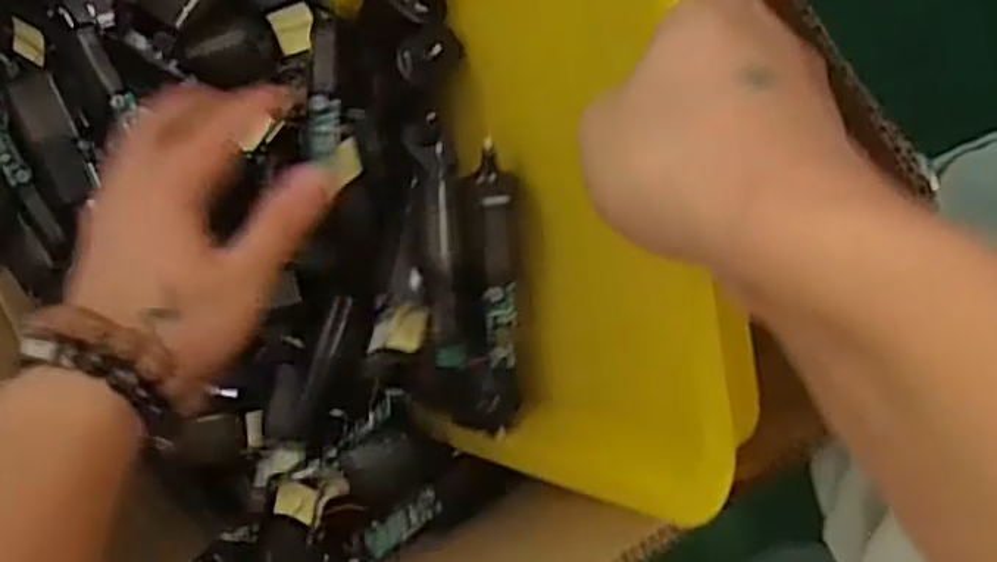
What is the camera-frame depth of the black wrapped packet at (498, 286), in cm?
41.3
